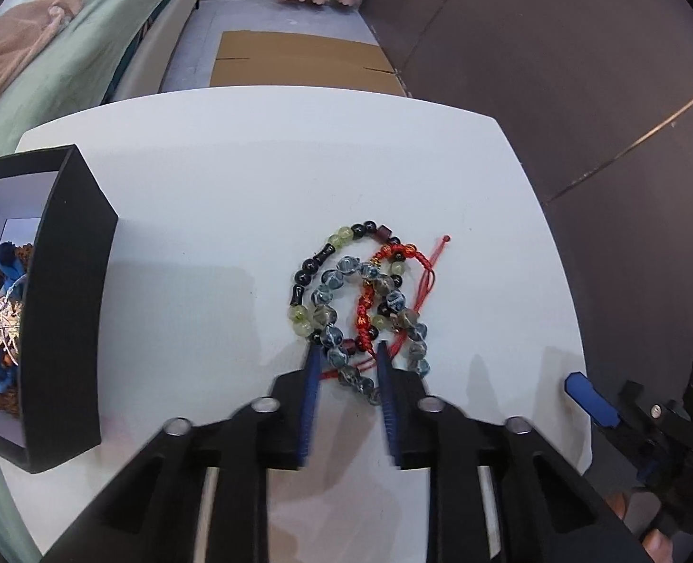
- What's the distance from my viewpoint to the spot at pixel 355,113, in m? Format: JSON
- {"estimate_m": 0.185}
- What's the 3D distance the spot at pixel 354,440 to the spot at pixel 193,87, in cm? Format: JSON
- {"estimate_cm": 98.0}
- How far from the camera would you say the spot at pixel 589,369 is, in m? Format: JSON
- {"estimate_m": 0.441}
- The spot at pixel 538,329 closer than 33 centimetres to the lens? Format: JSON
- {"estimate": true}
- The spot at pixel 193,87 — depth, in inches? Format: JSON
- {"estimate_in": 26.0}
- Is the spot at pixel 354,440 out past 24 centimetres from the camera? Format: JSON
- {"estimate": false}
